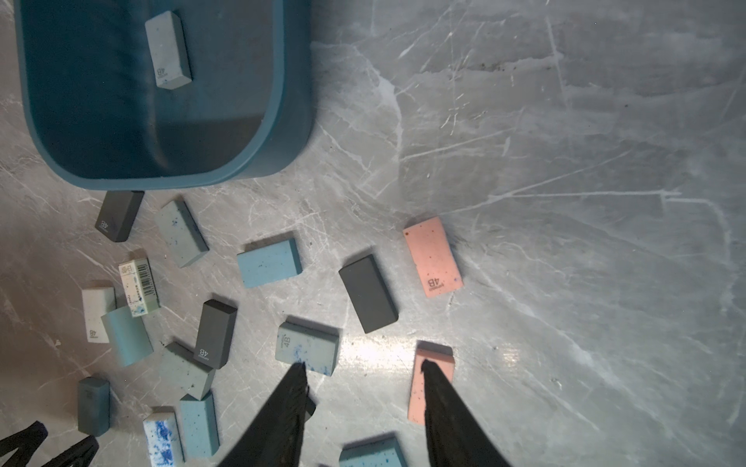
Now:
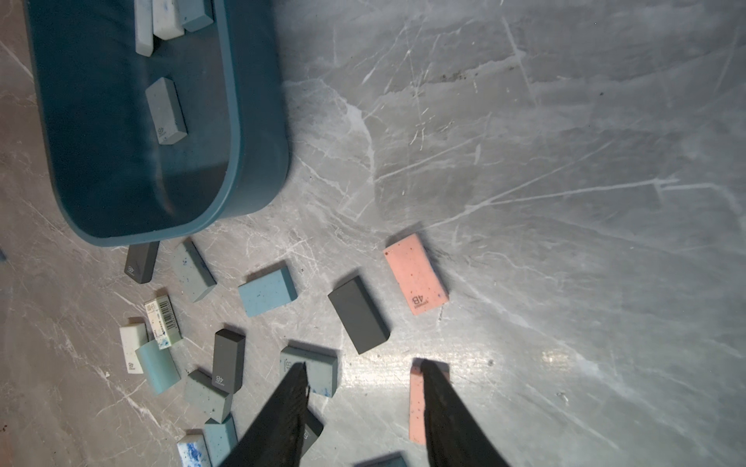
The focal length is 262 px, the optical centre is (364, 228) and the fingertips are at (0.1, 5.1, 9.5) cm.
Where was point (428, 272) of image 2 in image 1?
[448, 256]
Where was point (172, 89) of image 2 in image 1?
[179, 27]
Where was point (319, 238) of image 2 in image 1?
[334, 212]
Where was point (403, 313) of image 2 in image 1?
[414, 296]
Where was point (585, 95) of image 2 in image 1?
[612, 105]
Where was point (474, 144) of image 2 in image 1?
[505, 136]
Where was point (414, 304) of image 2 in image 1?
[429, 286]
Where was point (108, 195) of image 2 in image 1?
[91, 133]
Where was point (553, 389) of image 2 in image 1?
[548, 375]
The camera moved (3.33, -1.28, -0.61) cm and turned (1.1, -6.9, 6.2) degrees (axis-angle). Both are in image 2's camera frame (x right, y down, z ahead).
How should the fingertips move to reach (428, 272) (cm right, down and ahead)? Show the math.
Match in image 1: (448, 256)
Lens distortion: small
Without the rotation = (448, 256) rotated by (-1.1, 6.9, -6.2) degrees = (488, 251)
Parallax in x = 488 - 428 = 60 px
Pixels from centre = 488 - 364 = 124 px
Depth = (focal length * move right - pixels from centre * move ahead) / parallax = (262 * 3.33 - 124 * (-0.61)) / 60 = (872.46 - (-75.64)) / 60 = 948.1 / 60 = 15.8 cm
Right of the camera ≈ 3.9 cm
Down from the camera ≈ 2.5 cm
Offset = (right, down, depth) - fingertips = (3.9, 2.5, 15.8) - (0.1, 5.1, 9.5) = (3.8, -2.6, 6.3) cm
Between the fingers? no
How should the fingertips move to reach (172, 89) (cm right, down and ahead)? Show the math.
Match in image 1: (179, 27)
Lens distortion: small
Without the rotation = (179, 27) rotated by (-1.1, 6.9, -6.2) degrees = (207, 67)
Parallax in x = 207 - 172 = 35 px
Pixels from centre = 207 - 364 = -157 px
Depth = (focal length * move right - pixels from centre * move ahead) / parallax = (262 * 3.33 - (-157) * (-0.61)) / 35 = (872.46 - 95.77) / 35 = 776.69 / 35 = 22.2 cm
Right of the camera ≈ -16.3 cm
Down from the camera ≈ -11.0 cm
Offset = (right, down, depth) - fingertips = (-16.3, -11.0, 22.2) - (0.1, 5.1, 9.5) = (-16.4, -16.1, 12.7) cm
Between the fingers? no
